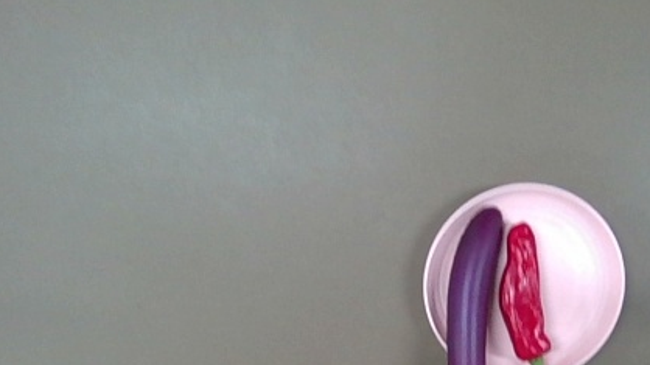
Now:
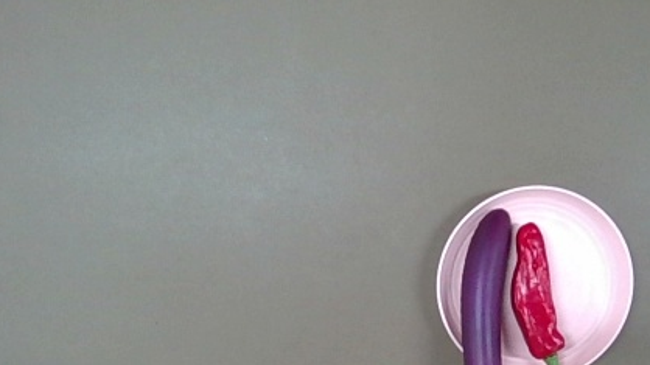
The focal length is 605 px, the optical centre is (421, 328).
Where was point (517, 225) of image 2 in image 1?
[509, 224]
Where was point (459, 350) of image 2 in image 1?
[444, 348]
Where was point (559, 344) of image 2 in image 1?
[544, 347]
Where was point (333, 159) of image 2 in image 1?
[323, 146]
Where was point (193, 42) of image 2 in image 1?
[181, 18]
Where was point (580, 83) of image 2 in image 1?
[582, 78]
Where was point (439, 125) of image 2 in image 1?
[433, 115]
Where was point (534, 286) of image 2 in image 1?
[522, 288]
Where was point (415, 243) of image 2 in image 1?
[405, 236]
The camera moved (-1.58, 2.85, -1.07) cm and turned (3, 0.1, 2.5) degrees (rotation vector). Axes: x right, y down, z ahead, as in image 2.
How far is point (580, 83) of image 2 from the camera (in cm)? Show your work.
Match in image 1: (582, 78)
Lens distortion: small
Without the rotation = (582, 78) rotated by (-3, -0.1, -2.5) degrees = (567, 108)
Disparity in y = 108 - 83 = 25 px
Pixels from centre = 108 - 328 = -220 px
Depth = (focal length × move down - pixels from centre × move ahead) / disparity = (605 × 2.85 - (-220) × (-1.07)) / 25 = (1724.25 - 235.4) / 25 = 1488.85 / 25 = 59.6 cm
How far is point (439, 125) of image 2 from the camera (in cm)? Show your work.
Match in image 1: (433, 115)
Lens distortion: small
Without the rotation = (433, 115) rotated by (-3, -0.1, -2.5) degrees = (423, 150)
Disparity in y = 150 - 125 = 25 px
Pixels from centre = 150 - 328 = -178 px
Depth = (focal length × move down - pixels from centre × move ahead) / disparity = (605 × 2.85 - (-178) × (-1.07)) / 25 = (1724.25 - 190.46) / 25 = 1533.79 / 25 = 61.4 cm
